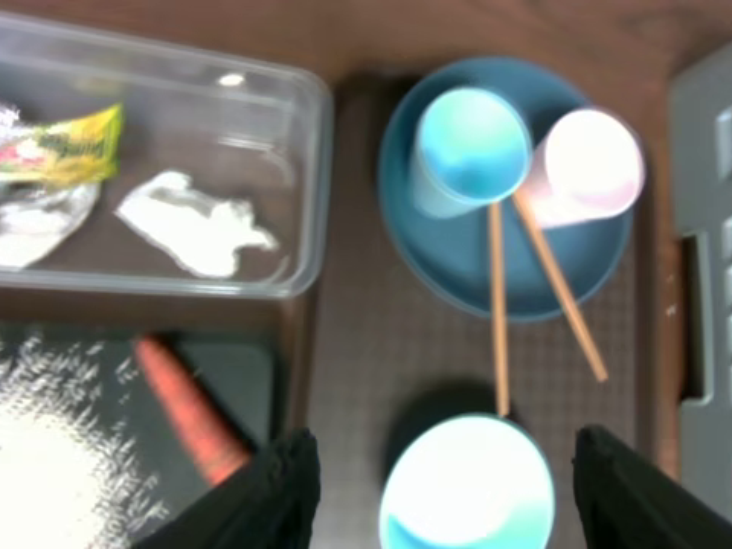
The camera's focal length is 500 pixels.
1. If the pink cup at x=581, y=188 slid a bit rightward in the camera's view, would the room between it and the gripper become smaller or larger?
A. larger
B. smaller
A
2. Scanning the photo from left to right, which object comes up first: the light-blue cup at x=473, y=144 or the orange carrot?
A. the light-blue cup
B. the orange carrot
B
3. If the photo is rotated 90 degrees clockwise, which ends up farther left: the light-blue cup at x=473, y=144 or the orange carrot?
A. the light-blue cup
B. the orange carrot
B
4. If a grasp were aimed at the exact centre of this view, on which side of the orange carrot would the gripper close, left or right?
A. right
B. left
A
5. Assuming x increases rightward, does the pink cup at x=581, y=188 have a smaller x-coordinate than the image's centre pixel?
A. yes
B. no
B
6. If a horizontal line swept down the image from its top edge, which would it touch first, the pink cup at x=581, y=188 or the orange carrot?
A. the pink cup
B. the orange carrot
A
